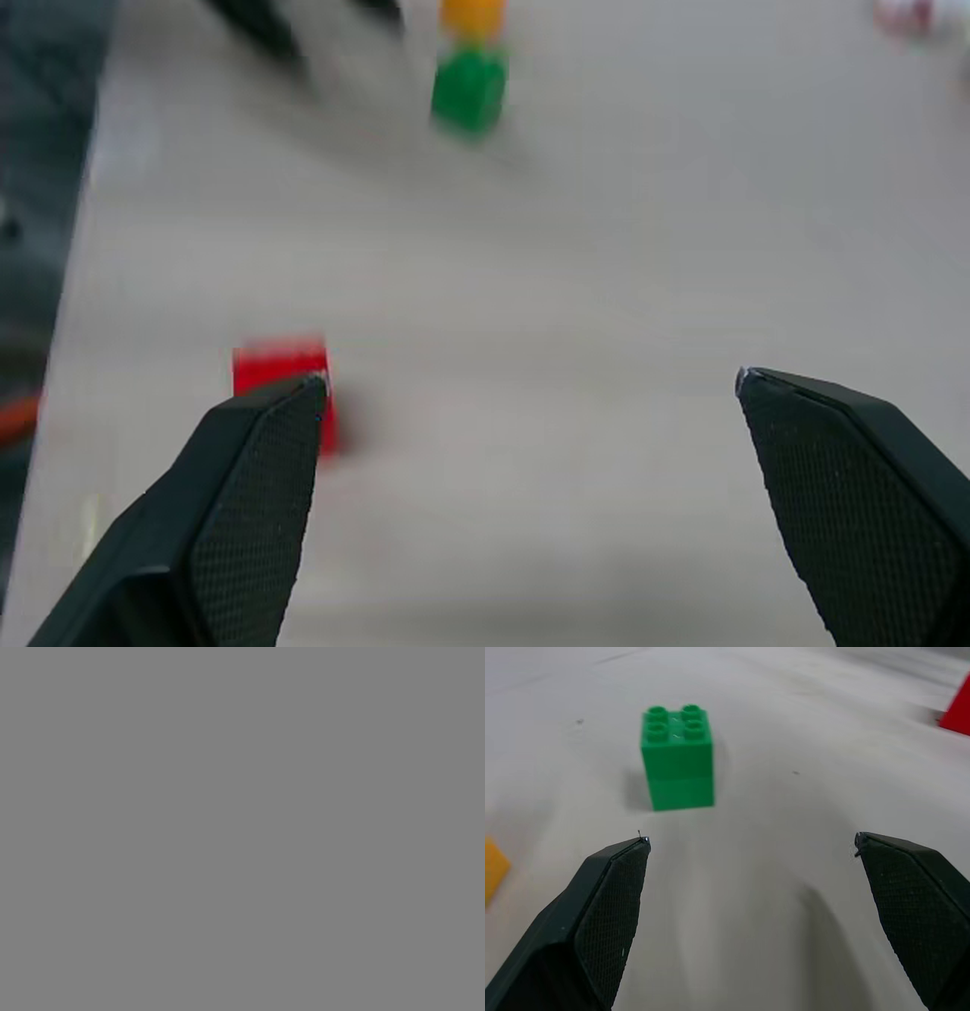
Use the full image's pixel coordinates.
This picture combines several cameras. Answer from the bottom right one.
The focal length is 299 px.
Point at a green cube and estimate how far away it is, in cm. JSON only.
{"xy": [677, 755], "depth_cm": 12.7}
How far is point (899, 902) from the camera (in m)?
0.077
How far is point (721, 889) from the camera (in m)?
0.118
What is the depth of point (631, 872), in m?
0.084
